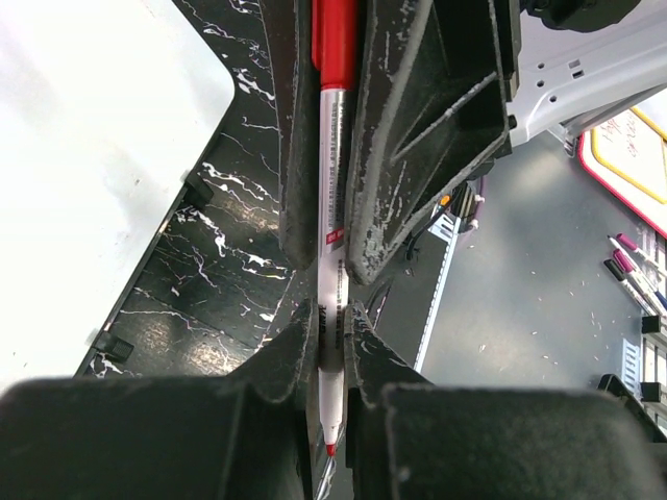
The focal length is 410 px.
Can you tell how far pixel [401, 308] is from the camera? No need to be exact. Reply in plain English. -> By my estimate, pixel [401, 308] is 18 in from the camera.
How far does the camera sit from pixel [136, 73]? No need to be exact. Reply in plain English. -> Seen from the camera, pixel [136, 73] lies at a depth of 13 in.
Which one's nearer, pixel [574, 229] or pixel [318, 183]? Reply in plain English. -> Between pixel [574, 229] and pixel [318, 183], the one more in the foreground is pixel [318, 183].
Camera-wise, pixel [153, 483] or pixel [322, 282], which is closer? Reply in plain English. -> Between pixel [322, 282] and pixel [153, 483], the nearer to the camera turns out to be pixel [153, 483].
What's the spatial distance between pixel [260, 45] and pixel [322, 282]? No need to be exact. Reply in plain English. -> The real-world distance between pixel [260, 45] and pixel [322, 282] is approximately 17 in.
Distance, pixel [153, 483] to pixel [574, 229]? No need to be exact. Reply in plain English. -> The distance of pixel [153, 483] from pixel [574, 229] is about 29 in.
